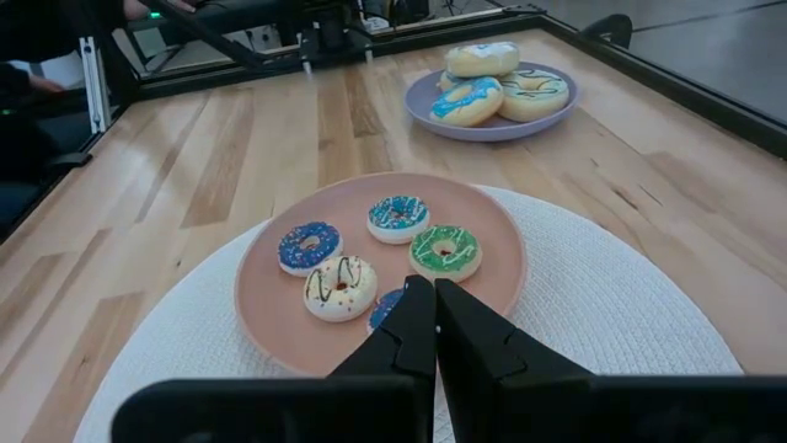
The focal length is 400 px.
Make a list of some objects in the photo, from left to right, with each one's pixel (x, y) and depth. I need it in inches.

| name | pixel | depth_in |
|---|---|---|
| pink plate | [271, 308] | 10.5 |
| dark blue donut | [290, 252] | 11.6 |
| white donut | [341, 288] | 10.6 |
| white donut | [396, 219] | 12.0 |
| light blue donut | [397, 212] | 12.3 |
| purple plate | [419, 99] | 19.3 |
| green donut | [439, 249] | 11.0 |
| light blue donut | [442, 107] | 16.5 |
| cream donut | [446, 81] | 18.2 |
| cream donut | [471, 102] | 15.6 |
| cream donut | [501, 58] | 16.3 |
| cream donut | [530, 95] | 16.6 |
| white round placemat | [588, 295] | 10.0 |

